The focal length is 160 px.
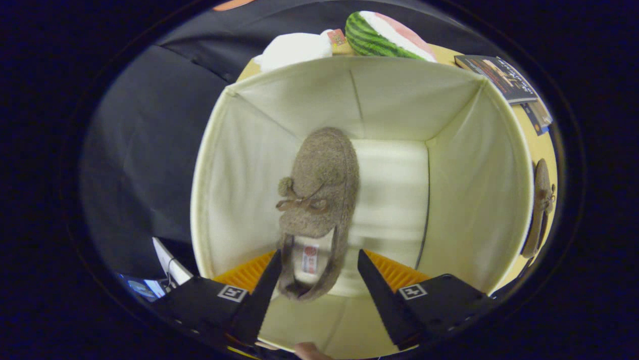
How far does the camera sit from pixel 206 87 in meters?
0.481

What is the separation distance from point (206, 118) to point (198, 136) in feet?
0.339

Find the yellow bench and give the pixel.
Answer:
(543, 144)

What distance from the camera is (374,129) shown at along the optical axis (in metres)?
0.178

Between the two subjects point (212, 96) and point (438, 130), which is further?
point (212, 96)

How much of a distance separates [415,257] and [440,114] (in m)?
0.196

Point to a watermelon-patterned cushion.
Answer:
(380, 35)

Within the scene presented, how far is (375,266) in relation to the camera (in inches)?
4.10

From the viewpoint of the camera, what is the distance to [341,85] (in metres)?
0.104

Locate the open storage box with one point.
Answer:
[238, 164]

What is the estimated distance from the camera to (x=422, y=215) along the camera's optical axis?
0.172 m

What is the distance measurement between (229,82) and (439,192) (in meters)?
0.937

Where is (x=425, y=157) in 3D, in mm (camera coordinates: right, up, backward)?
(142, 36, -184)

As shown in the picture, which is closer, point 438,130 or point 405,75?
point 405,75

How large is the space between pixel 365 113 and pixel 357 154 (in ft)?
0.255

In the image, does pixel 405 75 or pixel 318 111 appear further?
pixel 318 111

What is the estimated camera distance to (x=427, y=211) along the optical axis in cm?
17.1

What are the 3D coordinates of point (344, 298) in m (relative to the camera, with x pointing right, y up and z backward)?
(0.035, -0.197, -0.172)

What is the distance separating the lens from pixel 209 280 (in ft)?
0.210

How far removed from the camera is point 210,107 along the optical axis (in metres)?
0.567
